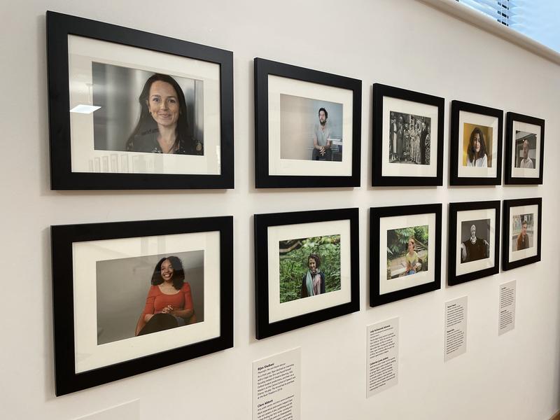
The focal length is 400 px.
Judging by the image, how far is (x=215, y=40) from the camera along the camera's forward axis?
0.91 meters

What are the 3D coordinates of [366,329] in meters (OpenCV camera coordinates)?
(0.27, 0.37, 1.25)

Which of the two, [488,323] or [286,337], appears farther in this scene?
[488,323]

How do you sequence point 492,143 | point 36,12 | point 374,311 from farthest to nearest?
point 492,143 > point 374,311 > point 36,12

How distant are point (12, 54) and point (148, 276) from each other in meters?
0.46

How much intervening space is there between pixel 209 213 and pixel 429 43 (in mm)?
1016

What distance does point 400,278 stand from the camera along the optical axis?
4.35 feet

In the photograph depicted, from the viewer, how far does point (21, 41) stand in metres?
0.69

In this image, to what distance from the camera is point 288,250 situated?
104cm

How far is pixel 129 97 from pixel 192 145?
16 cm

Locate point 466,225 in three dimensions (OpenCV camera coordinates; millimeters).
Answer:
(733, 62, 1571)

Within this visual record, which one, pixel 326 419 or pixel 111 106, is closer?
pixel 111 106

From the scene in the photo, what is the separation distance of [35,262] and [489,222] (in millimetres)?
1631

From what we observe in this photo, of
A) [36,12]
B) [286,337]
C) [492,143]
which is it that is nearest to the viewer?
[36,12]

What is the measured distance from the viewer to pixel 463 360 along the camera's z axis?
1.63 m

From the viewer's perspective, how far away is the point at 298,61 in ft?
3.43

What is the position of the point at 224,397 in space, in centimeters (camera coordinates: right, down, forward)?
(-13, 45, 95)

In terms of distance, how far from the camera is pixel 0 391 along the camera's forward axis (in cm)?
69

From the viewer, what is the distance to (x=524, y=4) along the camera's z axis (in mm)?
1997

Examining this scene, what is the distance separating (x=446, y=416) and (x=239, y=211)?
126cm

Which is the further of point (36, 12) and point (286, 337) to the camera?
point (286, 337)

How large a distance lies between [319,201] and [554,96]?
1650 mm

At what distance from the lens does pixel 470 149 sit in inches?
61.2
